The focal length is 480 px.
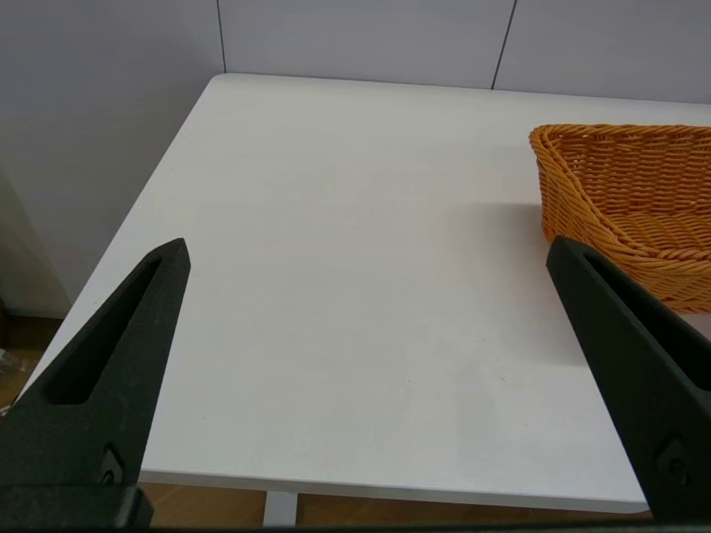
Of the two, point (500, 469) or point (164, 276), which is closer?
point (164, 276)

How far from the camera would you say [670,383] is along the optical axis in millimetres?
78

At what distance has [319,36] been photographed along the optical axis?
2.181 ft

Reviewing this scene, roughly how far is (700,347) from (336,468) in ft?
0.78

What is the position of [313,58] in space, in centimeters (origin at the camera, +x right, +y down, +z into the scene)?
(-6.1, -29.8, 68.6)

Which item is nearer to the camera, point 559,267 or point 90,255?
point 559,267

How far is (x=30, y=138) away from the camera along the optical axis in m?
0.78

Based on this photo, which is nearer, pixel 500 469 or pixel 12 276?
pixel 500 469

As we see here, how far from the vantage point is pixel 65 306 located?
1.10 meters

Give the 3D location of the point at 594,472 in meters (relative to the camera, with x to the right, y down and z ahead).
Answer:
(0.146, 0.126, 0.293)

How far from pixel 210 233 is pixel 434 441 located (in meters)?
0.26

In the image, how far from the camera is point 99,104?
0.73 metres

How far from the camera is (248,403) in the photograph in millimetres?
309

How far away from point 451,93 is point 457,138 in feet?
0.44

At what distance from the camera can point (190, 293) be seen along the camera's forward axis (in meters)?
0.37

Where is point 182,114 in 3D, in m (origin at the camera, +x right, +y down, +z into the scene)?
(-0.272, -0.238, 0.742)

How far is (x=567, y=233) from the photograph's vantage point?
0.40 metres

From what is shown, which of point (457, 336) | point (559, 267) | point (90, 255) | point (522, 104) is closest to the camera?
point (559, 267)

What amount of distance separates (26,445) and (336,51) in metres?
0.70

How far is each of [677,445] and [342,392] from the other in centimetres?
25.8

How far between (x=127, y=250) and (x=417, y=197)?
281 mm

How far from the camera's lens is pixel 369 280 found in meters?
0.40

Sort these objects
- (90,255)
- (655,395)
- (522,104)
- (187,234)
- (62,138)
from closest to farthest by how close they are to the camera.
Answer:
(655,395) → (187,234) → (522,104) → (62,138) → (90,255)
